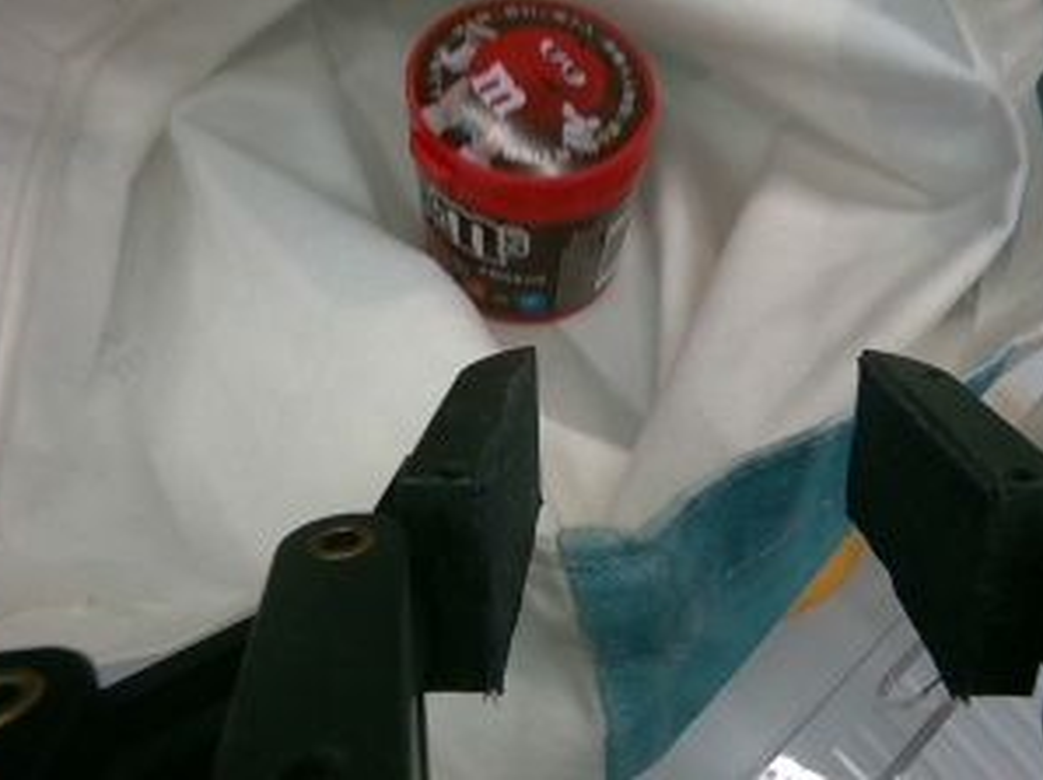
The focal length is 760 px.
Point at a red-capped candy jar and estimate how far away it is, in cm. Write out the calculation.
Pixel: (526, 75)
Edge pixels: (414, 159), (642, 159)
Size in the image = 642 − 414 = 228 px
Real size ≈ 5.6 cm
Distance = focal length × real size / size in the image = 760 × 5.6 / 228 = 18.7 cm
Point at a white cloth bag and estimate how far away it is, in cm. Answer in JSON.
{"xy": [187, 334], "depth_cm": 20.1}
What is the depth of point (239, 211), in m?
0.207
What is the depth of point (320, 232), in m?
0.200
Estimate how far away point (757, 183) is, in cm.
23.9
